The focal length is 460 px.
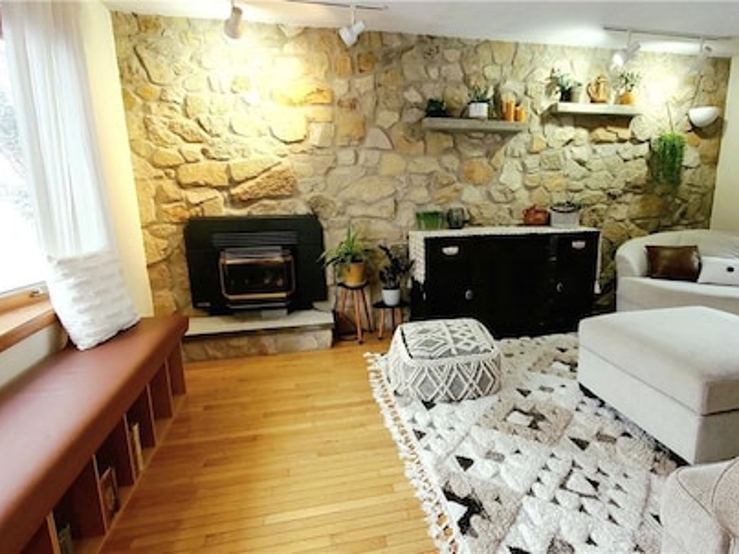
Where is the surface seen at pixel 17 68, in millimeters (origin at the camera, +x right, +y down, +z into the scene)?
(-1423, -856, 2076)

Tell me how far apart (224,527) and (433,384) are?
1168mm

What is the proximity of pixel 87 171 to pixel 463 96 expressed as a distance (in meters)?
2.57

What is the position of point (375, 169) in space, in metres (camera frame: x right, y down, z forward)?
(0.07, -0.84, 3.59)

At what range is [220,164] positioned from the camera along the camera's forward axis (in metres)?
3.41

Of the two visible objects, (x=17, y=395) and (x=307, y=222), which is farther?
(x=307, y=222)

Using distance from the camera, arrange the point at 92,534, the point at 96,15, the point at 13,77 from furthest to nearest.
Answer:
1. the point at 96,15
2. the point at 13,77
3. the point at 92,534

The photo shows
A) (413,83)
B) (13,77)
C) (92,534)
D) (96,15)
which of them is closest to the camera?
(92,534)

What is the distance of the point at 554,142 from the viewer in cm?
374

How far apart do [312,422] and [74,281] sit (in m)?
1.26

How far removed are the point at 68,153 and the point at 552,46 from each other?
3.39 meters

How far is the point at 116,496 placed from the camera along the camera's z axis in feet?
6.06

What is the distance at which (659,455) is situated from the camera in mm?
1853

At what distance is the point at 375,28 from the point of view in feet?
10.9

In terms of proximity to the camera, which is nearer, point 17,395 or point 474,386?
point 17,395

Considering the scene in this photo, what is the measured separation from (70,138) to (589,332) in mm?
2737

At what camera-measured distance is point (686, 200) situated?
399cm

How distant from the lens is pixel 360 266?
3.44 meters

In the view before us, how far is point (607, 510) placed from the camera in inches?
61.4

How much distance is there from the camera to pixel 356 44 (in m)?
3.39

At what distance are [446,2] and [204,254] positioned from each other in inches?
90.3

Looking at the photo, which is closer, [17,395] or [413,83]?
[17,395]

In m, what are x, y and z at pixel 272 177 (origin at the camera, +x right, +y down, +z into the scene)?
(-0.68, -0.73, 3.46)
